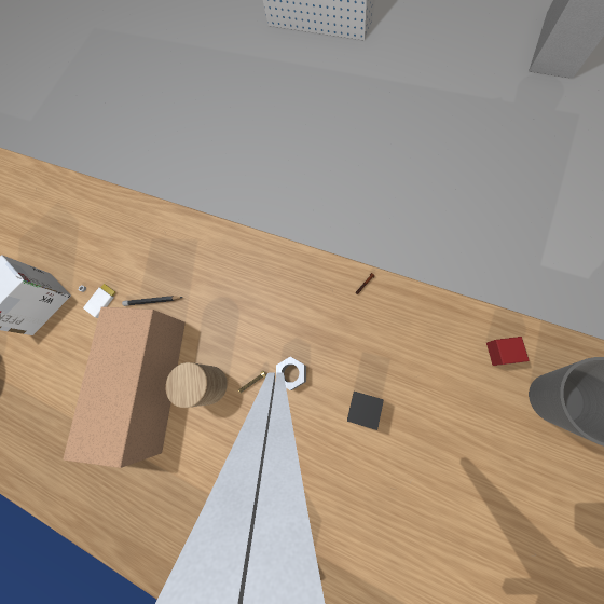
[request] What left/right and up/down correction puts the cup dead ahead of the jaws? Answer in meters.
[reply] right: 0.346 meters; down: 0.158 meters
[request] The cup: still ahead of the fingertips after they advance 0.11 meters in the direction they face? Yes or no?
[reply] yes
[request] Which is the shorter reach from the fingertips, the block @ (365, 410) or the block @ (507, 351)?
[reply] the block @ (365, 410)
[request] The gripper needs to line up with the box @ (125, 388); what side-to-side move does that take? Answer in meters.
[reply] left: 0.203 meters
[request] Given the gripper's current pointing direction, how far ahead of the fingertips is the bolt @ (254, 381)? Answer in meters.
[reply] 0.276 meters
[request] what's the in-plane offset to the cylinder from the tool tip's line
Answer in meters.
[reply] left: 0.120 meters; down: 0.145 meters
